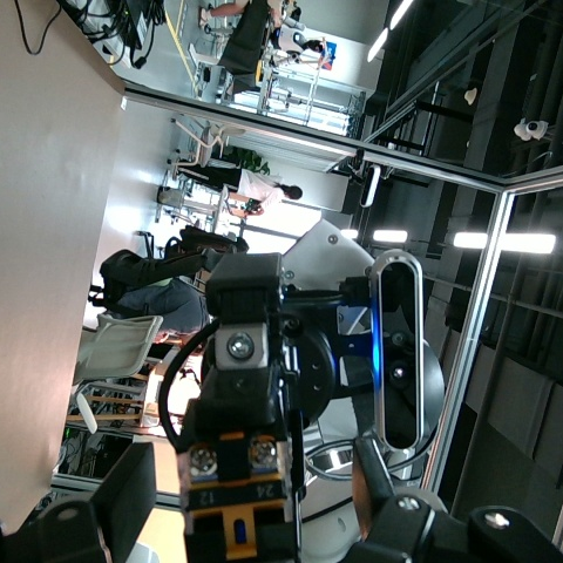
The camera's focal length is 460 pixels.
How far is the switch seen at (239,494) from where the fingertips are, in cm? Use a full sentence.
The gap between the jaw tips and the switch seen at (239,494) is about 2.2 cm.
